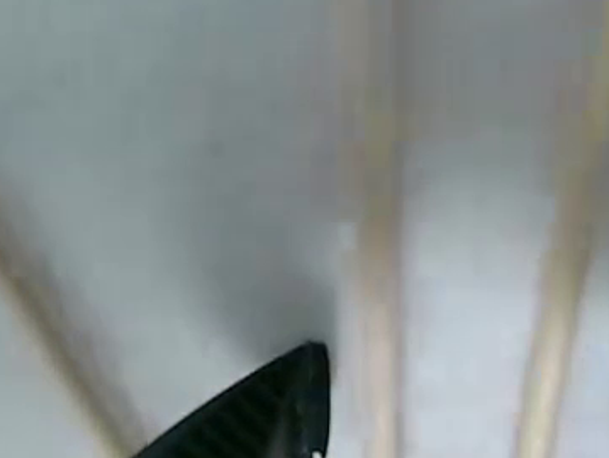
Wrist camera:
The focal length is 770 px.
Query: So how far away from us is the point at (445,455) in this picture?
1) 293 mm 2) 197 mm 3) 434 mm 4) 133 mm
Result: 4)
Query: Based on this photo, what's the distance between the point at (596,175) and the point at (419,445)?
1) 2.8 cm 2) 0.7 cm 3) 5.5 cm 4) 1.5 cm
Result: 3)
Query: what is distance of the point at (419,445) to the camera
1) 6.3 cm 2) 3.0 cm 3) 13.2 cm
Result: 3)
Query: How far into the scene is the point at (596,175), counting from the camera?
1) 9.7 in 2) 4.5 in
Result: 2)
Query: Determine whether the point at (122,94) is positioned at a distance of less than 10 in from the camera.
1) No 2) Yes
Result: 2)
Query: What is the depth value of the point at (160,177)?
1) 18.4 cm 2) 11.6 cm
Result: 2)
